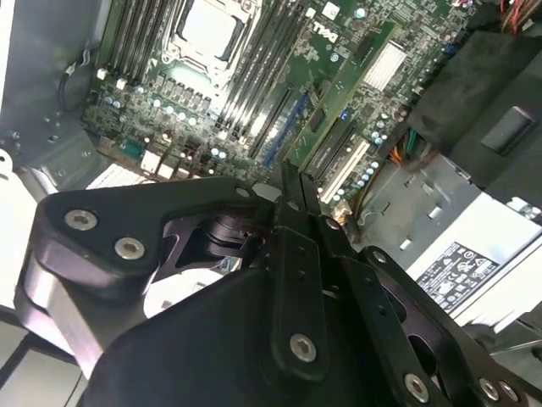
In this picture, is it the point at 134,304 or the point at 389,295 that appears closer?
the point at 134,304

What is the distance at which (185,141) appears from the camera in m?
0.383

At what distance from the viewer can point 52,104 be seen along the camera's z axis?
30.2 cm

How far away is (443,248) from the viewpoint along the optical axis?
27.1cm

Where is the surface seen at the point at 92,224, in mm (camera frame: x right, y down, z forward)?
(-40, 5, 75)

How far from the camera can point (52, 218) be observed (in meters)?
0.071

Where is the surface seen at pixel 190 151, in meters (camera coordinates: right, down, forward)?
(-0.092, -0.057, 0.387)

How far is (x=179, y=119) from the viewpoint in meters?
0.370

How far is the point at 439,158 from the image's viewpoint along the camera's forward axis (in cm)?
30.6

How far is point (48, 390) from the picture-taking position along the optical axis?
1.366 metres

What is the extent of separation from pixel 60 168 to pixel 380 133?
316 mm

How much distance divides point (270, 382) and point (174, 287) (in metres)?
0.480

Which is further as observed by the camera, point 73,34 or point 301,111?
point 301,111

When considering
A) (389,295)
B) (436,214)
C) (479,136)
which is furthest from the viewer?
(436,214)

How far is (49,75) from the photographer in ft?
0.910

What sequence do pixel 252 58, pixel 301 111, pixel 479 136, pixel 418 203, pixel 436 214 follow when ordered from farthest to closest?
1. pixel 301 111
2. pixel 252 58
3. pixel 418 203
4. pixel 436 214
5. pixel 479 136

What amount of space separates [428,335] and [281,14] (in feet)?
1.005

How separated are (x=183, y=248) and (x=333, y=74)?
0.292m

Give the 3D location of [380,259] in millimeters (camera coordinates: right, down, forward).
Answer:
(41, 21, 123)

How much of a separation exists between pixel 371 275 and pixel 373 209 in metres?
0.287

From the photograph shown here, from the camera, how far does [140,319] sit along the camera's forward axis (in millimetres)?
72

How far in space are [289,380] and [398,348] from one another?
1.16 inches

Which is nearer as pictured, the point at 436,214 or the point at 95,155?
the point at 436,214
